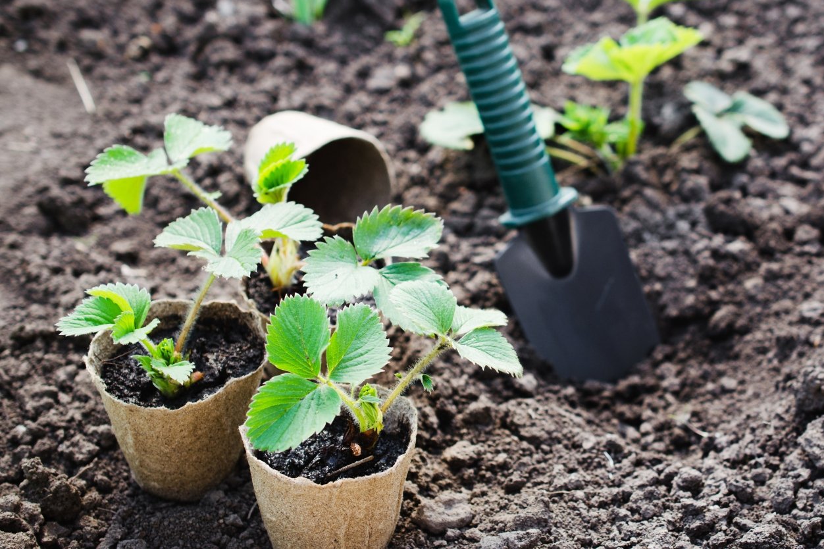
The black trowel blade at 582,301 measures 6.7 cm across.
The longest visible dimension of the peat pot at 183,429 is 8.5 cm.
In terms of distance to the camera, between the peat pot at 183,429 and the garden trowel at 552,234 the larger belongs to the garden trowel.
